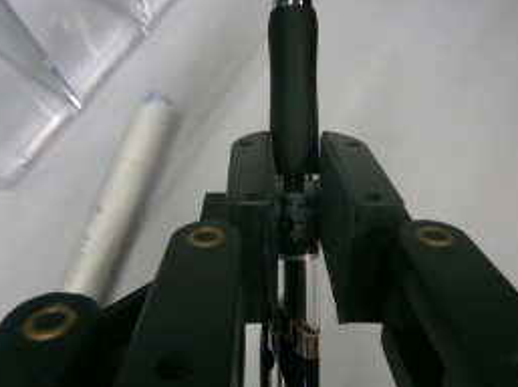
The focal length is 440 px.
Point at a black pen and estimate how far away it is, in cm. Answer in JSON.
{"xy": [293, 125], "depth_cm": 9.2}
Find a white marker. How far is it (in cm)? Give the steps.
Location: (103, 234)
Endpoints: (104, 190), (137, 204)
Size in pixels = √((137 − 104)² + (204 − 190)²) = 36 px
True size ≈ 1.3 cm
Distance from the camera = focal length × true size ÷ size in pixels = 440 × 1.3 ÷ 36 = 15.9 cm
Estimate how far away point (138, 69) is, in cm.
17.7
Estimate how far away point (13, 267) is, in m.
0.157
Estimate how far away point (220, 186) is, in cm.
17.1
